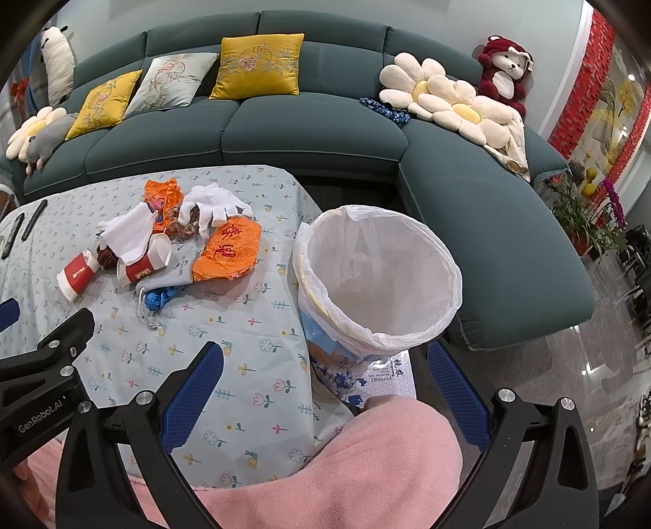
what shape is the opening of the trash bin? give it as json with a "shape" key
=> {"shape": "round"}
Tell me the distance between the camera and the surface at [193, 130]. Tell me briefly.
=> Approximately 73.0 cm.
camera to the surface at [339, 350] distance pls
Tell me briefly.
=> It's roughly 31.0 cm from the lens.
Check which of the lined bin at [378, 281] and the surface at [132, 342] is farther from the camera. Tell me briefly.
=> It would be the lined bin at [378, 281].
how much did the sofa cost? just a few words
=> can't tell from a photo
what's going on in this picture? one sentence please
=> a pair of grippers is held over a living room scene, with paper cups, orange wrappers and white gloves piled on a patterned tablecloth next to a lined bin, and a curved green sofa with cushions and plush toys behind.
